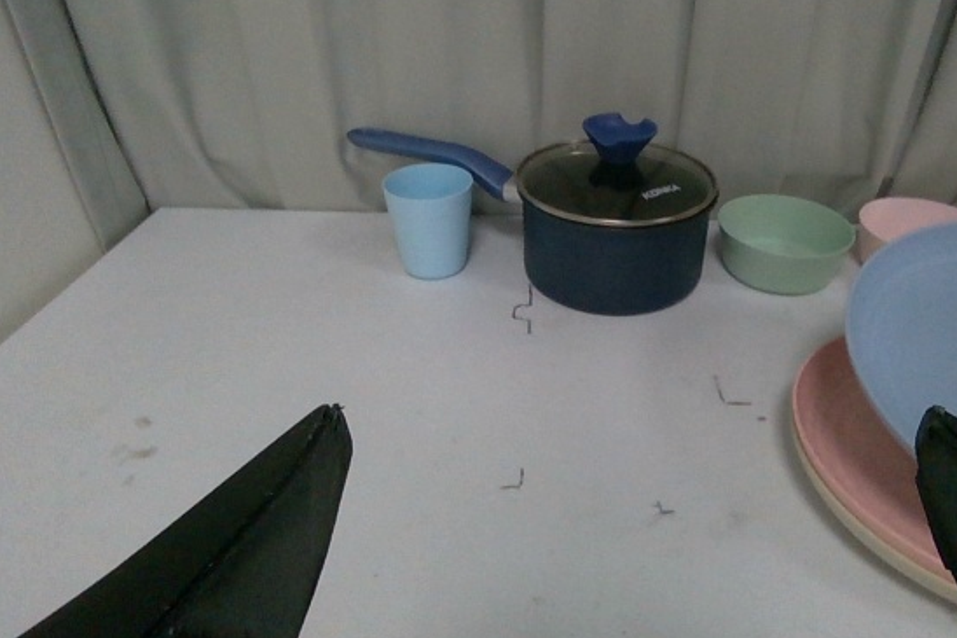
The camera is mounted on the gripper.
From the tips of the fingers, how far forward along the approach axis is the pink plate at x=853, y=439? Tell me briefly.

0.244m along the approach axis.

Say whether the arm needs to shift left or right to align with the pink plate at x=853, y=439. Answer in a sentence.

That's right.

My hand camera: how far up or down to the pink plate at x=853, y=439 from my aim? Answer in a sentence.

Offset is 0.243m down.

